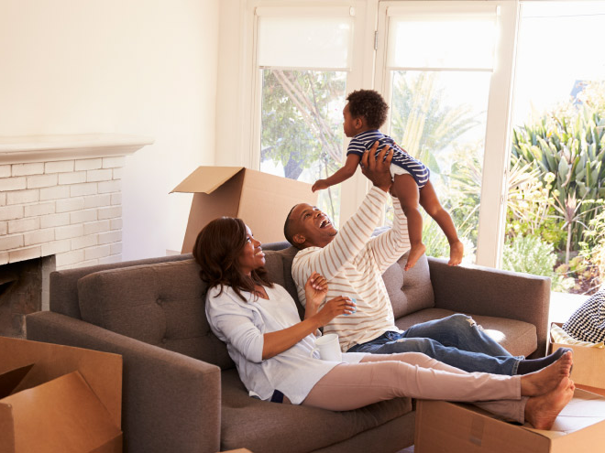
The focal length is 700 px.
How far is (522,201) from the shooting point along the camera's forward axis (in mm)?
5622

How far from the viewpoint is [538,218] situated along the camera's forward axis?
5591mm

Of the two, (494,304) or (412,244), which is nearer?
(412,244)

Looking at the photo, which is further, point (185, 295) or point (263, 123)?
point (263, 123)

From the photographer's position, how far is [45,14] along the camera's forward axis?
356 cm

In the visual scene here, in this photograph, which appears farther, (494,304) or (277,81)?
(277,81)

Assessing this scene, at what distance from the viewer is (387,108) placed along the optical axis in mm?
2869

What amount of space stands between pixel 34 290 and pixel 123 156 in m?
0.88

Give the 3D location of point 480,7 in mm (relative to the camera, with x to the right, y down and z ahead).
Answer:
(1114, -1369, 4391)

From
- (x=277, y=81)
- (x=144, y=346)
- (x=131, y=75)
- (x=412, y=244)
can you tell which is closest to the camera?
(x=144, y=346)

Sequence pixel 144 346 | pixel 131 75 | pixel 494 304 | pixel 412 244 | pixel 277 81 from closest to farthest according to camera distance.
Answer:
1. pixel 144 346
2. pixel 412 244
3. pixel 494 304
4. pixel 131 75
5. pixel 277 81

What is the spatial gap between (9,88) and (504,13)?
2.91 meters

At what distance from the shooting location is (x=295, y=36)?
16.1ft

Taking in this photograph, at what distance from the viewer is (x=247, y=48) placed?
5051mm

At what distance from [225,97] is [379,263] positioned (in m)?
2.71

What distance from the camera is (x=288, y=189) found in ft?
11.9

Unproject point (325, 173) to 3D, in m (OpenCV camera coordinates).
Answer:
(0.17, -0.38, 5.05)

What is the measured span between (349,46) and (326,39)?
17 cm

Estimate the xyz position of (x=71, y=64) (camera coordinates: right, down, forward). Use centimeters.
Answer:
(-123, -87, 375)

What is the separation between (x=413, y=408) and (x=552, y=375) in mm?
679

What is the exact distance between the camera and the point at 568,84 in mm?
5521

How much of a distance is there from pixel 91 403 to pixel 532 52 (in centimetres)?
470

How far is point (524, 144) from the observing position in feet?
18.6
